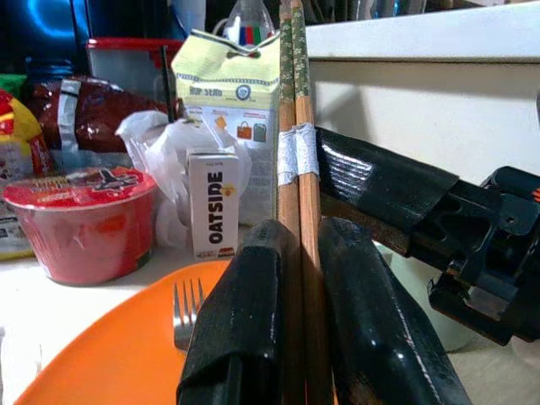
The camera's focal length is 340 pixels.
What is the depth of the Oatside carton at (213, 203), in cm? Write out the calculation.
Actual span ≈ 4.7 cm
Opposite edges: (190, 204), (239, 203)
Span in the image = sqrt((239 - 190)^2 + (204 - 203)^2) = 49 px
Depth = focal length * actual span / span in the image = 340 * 4.7 / 49 = 32.6 cm
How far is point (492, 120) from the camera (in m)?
0.298
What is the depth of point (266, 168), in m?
0.390
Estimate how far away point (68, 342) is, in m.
0.253
